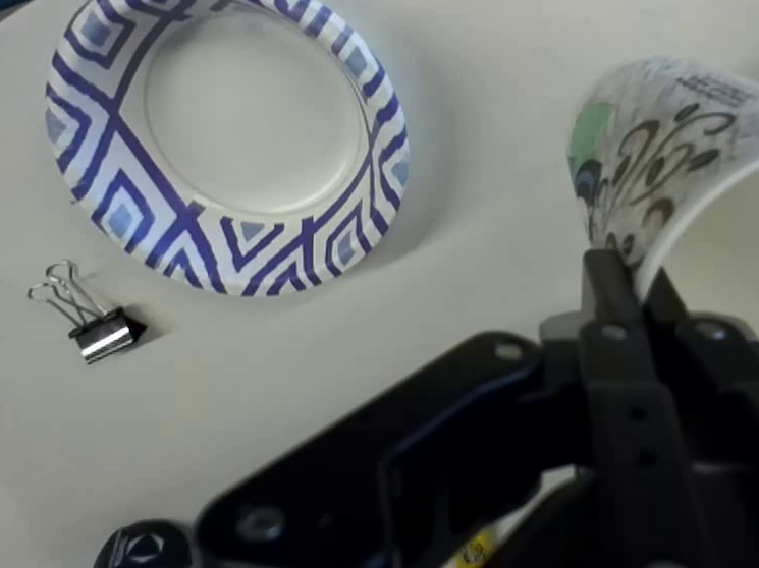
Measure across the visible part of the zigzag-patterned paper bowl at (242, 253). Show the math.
Real span ≈ 14.7 cm
Edge pixels: (61, 41), (393, 217)
Apparent span = √((393 − 61)² + (217 − 41)²) = 376 px
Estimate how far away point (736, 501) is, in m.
0.091
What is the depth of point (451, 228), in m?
0.372
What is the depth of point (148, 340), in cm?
40.8
